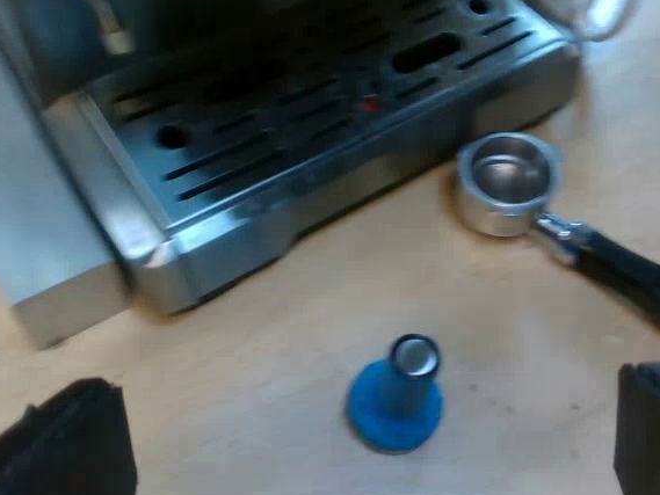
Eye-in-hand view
between the metal holder at (506, 181) and the tamper at (394, 395) which is further from camera
=> The metal holder is the more distant one.
Give the depth of the coffee machine at (299, 123) relative to the camera. Report lengths in m.
=> I'd say 0.406 metres.
How far apart, point to point, are the wooden table at (265, 320) and the surface at (473, 458) (m)?
=> Around 0.137 metres.
Could you work out the distance between the surface at (584, 355) and the metal holder at (506, 181) (m)?
=> Straight line: 0.116 metres.
